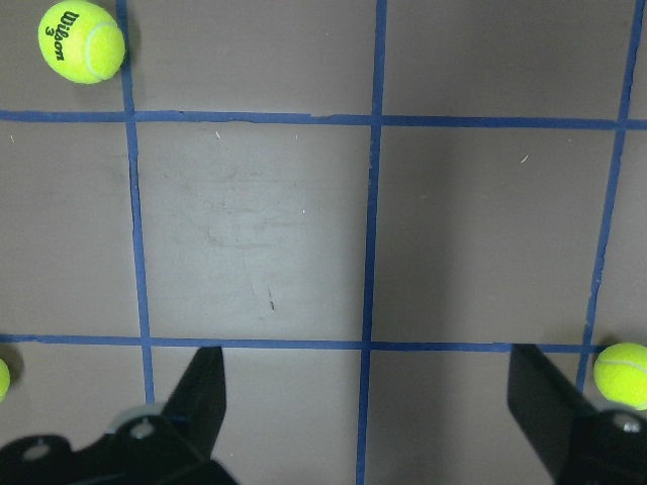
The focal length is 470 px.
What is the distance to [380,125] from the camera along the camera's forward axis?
1.511 ft

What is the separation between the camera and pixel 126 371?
521 millimetres

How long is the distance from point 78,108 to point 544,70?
44.8cm

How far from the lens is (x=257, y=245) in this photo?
1.600 feet

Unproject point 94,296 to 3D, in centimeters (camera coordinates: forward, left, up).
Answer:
(50.0, 25.1, -5.9)

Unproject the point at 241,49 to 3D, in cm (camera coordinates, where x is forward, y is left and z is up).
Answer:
(44.3, 8.5, 18.0)

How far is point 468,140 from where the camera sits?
1.524ft

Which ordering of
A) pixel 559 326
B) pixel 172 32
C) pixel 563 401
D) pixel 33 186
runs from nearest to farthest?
pixel 563 401, pixel 172 32, pixel 33 186, pixel 559 326

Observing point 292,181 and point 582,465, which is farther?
point 292,181

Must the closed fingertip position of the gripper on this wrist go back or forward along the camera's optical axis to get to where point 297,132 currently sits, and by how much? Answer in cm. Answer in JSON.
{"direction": "forward", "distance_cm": 30.2}

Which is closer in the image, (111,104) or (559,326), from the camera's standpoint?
(111,104)

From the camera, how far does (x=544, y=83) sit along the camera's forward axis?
0.452m

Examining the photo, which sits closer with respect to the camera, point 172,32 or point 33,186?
point 172,32

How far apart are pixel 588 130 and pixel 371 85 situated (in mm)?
218

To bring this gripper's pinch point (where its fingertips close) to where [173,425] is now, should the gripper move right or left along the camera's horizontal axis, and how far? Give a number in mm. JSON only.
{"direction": "left", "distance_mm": 47}

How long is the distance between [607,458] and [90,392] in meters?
0.559

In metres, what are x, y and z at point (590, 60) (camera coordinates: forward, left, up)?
(0.448, -0.246, 0.172)

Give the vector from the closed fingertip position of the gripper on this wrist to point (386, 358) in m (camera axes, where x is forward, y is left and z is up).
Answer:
(0.359, -0.049, -0.090)

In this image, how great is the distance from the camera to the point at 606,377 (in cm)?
48.1

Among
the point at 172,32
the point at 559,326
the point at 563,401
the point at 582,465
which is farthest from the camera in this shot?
the point at 559,326

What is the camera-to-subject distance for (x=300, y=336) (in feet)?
1.681

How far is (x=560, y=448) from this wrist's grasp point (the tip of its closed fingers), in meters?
0.065

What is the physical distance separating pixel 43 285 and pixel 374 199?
0.358 meters

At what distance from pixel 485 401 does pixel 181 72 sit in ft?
1.550

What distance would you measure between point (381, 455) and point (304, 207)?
0.302 m

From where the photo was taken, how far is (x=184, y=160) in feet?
1.533

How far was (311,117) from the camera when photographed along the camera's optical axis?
0.458 m
